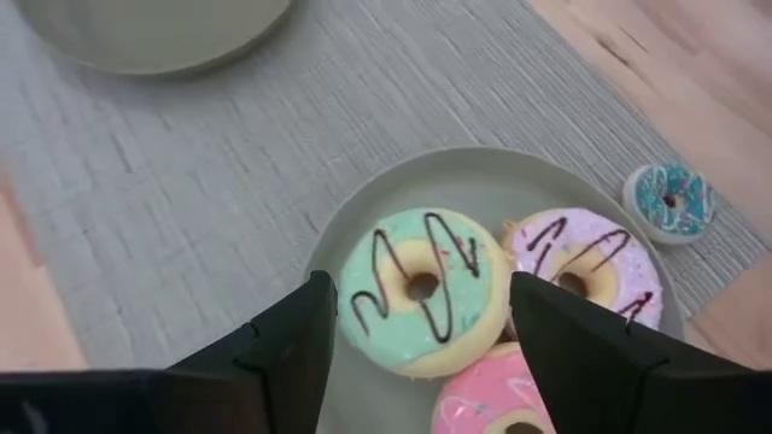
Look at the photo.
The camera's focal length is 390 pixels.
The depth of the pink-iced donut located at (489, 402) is 16.7 centimetres.
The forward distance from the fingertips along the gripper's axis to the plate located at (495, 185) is 12.9 centimetres.
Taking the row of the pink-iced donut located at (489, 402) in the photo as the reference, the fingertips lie above it.
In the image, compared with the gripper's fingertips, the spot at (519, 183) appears higher.
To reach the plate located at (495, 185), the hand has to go right.
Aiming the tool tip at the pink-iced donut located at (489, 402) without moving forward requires 3.3 centimetres right and 7.6 centimetres down.
